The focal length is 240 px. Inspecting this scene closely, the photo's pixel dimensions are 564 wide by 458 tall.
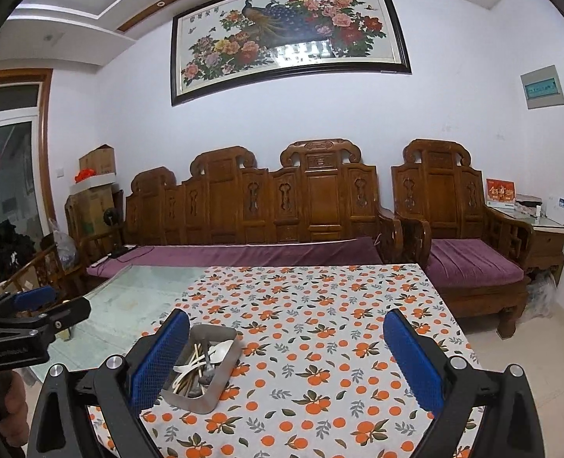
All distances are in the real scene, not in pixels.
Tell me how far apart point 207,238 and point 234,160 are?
593mm

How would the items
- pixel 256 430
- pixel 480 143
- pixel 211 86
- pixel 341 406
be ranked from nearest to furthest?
pixel 256 430 < pixel 341 406 < pixel 480 143 < pixel 211 86

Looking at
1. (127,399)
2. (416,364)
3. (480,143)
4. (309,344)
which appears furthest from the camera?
(480,143)

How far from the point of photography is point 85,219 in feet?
5.225

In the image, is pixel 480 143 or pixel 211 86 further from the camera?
pixel 211 86

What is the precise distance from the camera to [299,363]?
439 millimetres

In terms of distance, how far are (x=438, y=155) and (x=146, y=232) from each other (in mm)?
2326

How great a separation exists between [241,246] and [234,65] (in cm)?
133.6

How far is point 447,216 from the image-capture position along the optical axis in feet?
4.247

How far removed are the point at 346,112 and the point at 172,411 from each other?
1674 millimetres

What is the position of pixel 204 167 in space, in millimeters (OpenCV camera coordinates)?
(-579, -464, 1687)

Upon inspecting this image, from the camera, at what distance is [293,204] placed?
60.69 inches

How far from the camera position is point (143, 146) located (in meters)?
1.801

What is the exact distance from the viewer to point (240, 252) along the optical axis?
55.95 inches

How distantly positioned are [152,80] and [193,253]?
1627mm

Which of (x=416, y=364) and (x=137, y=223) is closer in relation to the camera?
(x=416, y=364)

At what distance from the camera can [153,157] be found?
1.801 metres

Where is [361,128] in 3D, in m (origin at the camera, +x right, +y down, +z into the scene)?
(0.508, -0.664, 1.408)

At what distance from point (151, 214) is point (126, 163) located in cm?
63.6

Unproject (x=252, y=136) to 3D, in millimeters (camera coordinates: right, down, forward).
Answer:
(-210, -647, 1584)

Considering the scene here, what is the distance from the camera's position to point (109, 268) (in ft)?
4.427

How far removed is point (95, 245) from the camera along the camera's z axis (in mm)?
1556

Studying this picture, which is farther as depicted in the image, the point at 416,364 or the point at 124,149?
the point at 124,149
